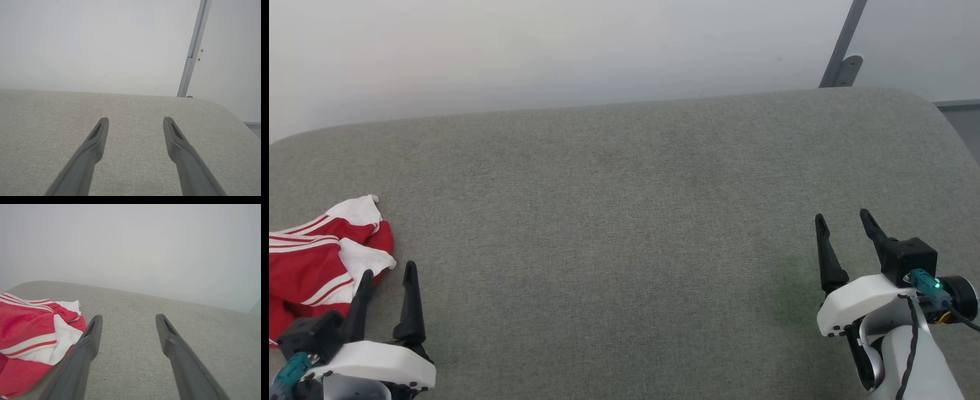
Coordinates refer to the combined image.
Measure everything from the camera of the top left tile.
Looking at the spot at column 139, row 154 and the spot at column 86, row 13, the one further back is the spot at column 86, row 13.
The image puts the spot at column 195, row 15 at a depth of 47 centimeters.
The distance from the camera to the spot at column 32, row 153 comes out to 23 centimeters.
